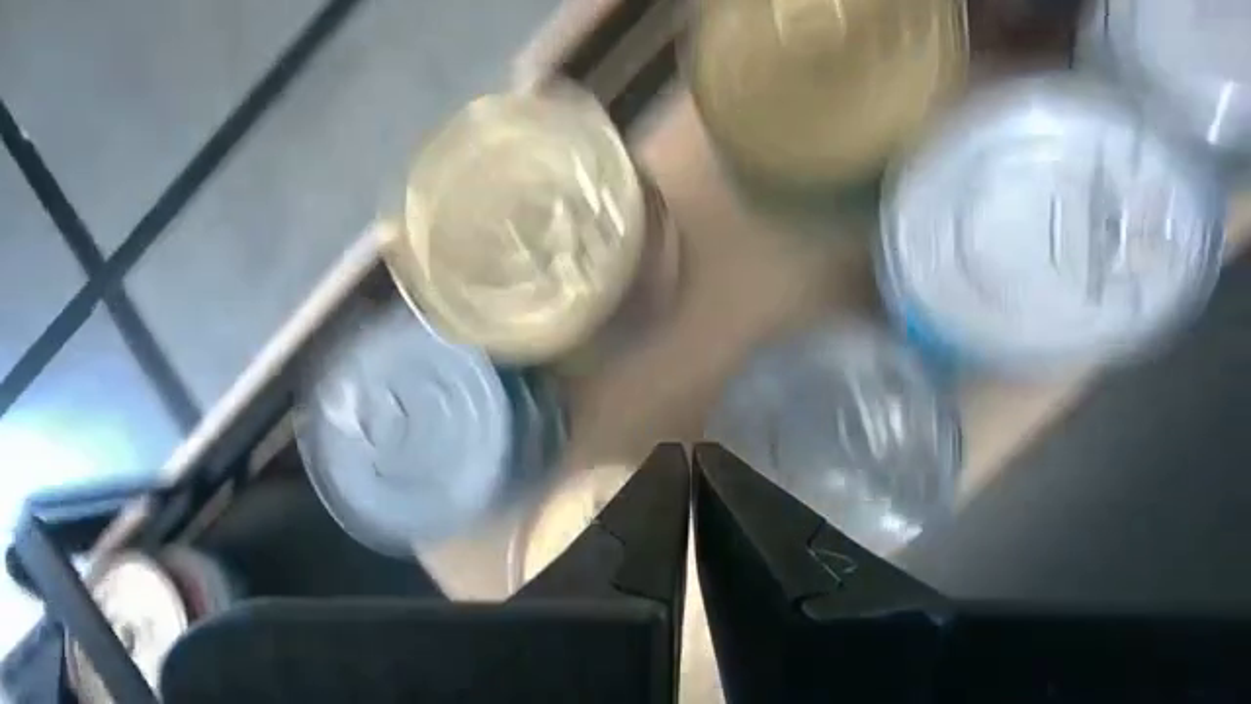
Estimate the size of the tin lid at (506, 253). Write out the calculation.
True size ≈ 8.3 cm
Edge pixels: (463, 341), (586, 95)
Size in the image = √((586 − 463)² + (341 − 95)²) = 275 px
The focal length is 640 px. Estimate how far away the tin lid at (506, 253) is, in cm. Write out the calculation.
Distance = focal length × true size / size in the image = 640 × 8.3 / 275 = 19.3 cm
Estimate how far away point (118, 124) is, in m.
1.524
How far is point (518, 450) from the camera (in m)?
0.220
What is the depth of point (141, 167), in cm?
149.5
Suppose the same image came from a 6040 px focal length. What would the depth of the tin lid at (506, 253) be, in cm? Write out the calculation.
Distance = focal length × true size / size in the image = 6040 × 8.3 / 275 = 182.3 cm
